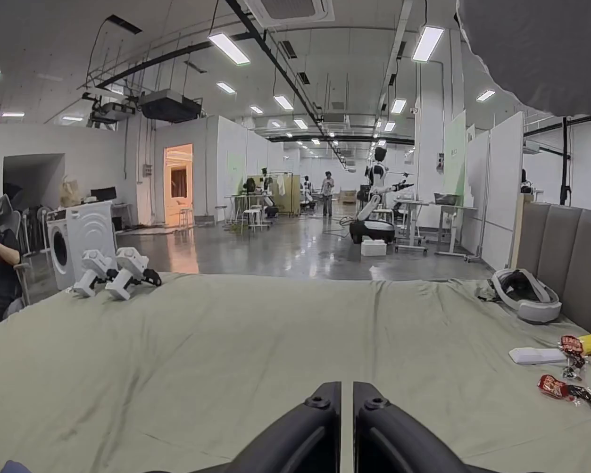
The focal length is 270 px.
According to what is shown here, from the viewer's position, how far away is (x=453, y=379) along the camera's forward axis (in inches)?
15.06

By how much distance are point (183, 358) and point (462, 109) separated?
6764mm

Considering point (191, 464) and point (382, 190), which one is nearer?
point (191, 464)

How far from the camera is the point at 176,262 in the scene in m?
3.721

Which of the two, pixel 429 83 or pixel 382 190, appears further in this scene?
pixel 429 83

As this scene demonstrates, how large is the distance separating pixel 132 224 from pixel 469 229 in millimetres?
7920

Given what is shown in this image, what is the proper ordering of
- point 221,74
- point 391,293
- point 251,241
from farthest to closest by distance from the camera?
point 221,74, point 251,241, point 391,293

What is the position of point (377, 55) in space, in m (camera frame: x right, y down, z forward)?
(1.822, -4.739, 5.778)

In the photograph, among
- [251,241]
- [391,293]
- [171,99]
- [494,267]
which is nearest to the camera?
[391,293]

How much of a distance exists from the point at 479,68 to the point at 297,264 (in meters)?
6.706

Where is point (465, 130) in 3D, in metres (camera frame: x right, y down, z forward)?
(2.276, -1.592, 3.093)

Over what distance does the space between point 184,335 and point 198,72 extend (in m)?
7.866

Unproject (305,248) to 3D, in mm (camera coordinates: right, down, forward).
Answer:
(157, 179, 4121)

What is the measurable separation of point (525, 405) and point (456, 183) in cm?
375.5

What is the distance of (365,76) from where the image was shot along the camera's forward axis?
6.554 meters

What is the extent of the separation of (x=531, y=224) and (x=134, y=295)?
152.1 cm

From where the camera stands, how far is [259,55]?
583.6 cm

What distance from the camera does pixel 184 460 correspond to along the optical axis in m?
0.258

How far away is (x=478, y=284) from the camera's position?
2.787ft

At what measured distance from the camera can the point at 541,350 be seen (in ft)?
1.256

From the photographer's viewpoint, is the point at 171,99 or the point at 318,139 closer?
the point at 171,99

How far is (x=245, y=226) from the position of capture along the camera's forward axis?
6.122 metres

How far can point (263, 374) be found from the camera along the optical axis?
0.457 meters
